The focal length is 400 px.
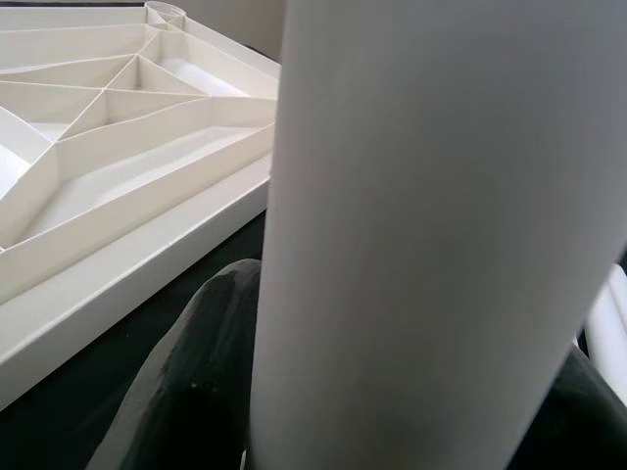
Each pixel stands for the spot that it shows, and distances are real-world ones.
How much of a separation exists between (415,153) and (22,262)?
17.2cm

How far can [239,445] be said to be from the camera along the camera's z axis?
5.9cm

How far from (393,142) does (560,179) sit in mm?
21

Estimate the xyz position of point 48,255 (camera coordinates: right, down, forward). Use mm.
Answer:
(-113, 11, 167)

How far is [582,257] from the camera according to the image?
5.4cm

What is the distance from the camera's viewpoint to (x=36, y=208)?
0.689 feet

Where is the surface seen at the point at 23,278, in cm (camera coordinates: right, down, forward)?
(-11.7, 2.0, 15.8)

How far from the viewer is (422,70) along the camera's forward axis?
0.045m

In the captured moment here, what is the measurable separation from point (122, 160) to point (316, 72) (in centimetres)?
24.6

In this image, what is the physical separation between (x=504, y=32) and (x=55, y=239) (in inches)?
7.26

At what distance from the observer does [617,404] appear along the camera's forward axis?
0.198ft

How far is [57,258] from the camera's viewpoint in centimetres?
17.0

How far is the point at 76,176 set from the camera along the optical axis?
235 mm

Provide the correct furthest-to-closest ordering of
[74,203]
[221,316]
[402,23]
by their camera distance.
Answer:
[74,203], [221,316], [402,23]

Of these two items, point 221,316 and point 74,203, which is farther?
point 74,203

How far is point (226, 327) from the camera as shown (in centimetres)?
6.3

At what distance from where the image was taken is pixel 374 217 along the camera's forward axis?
2.03 inches

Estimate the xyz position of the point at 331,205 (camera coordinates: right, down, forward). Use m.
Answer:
(0.002, -0.003, 0.053)

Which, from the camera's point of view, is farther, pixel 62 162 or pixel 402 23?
pixel 62 162

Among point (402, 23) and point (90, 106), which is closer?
point (402, 23)

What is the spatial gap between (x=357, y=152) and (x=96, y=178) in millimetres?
236

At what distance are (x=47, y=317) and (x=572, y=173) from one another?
0.566ft

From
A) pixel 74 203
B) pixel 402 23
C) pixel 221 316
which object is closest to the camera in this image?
pixel 402 23
